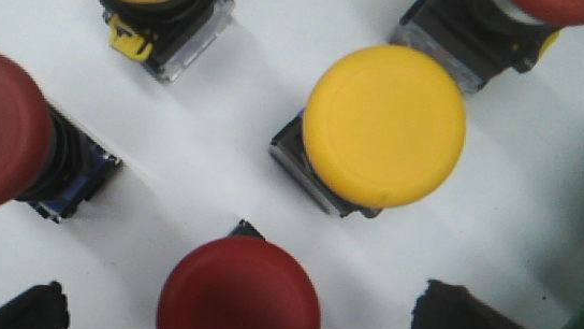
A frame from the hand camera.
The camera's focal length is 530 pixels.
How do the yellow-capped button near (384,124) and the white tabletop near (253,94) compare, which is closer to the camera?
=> the yellow-capped button
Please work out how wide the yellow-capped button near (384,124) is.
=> 3.9 centimetres
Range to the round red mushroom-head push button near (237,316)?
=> 12.1 centimetres
